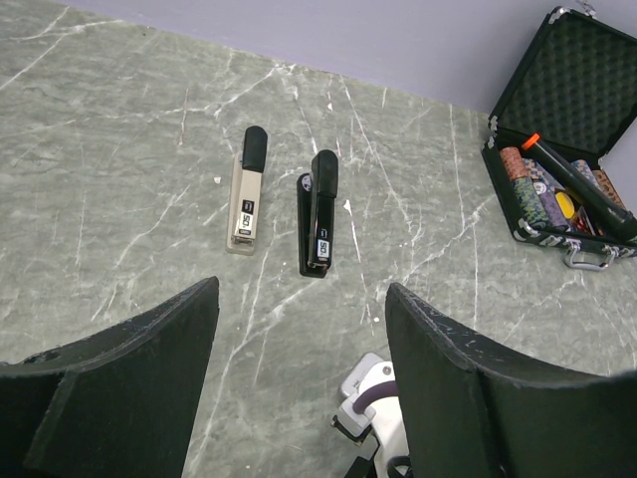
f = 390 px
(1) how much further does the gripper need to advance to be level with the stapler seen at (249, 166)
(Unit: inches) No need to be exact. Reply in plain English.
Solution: For the fingertips to be even with the stapler seen at (249, 166), the arm must advance 10 inches.
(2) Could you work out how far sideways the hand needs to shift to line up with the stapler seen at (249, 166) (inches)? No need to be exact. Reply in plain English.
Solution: The sideways correction needed to align the end effector with the stapler seen at (249, 166) is 3 inches to the left.
